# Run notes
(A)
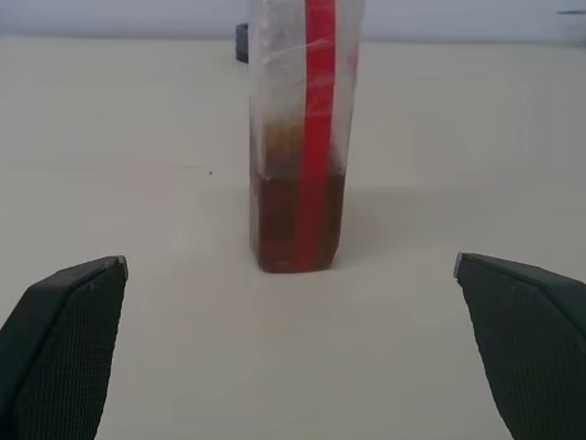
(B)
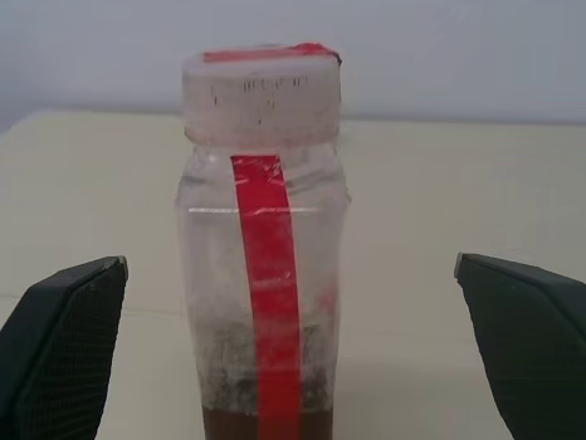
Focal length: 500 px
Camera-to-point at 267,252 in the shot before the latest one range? roughly 0.236 m
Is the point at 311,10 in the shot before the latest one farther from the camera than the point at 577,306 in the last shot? yes
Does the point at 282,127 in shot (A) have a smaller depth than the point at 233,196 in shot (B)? no
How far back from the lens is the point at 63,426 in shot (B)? roughly 0.063 m
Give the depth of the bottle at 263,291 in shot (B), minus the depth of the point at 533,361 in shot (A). 0.041 m
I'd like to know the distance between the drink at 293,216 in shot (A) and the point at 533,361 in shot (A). roughly 0.155 m
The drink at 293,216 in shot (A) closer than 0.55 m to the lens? yes
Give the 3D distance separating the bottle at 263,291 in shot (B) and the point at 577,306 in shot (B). roughly 0.066 m
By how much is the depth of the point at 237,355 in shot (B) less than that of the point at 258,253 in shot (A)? 0.111 m
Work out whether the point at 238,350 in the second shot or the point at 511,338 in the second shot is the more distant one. the point at 238,350 in the second shot
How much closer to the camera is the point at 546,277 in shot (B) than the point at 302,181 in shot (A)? 0.139 m
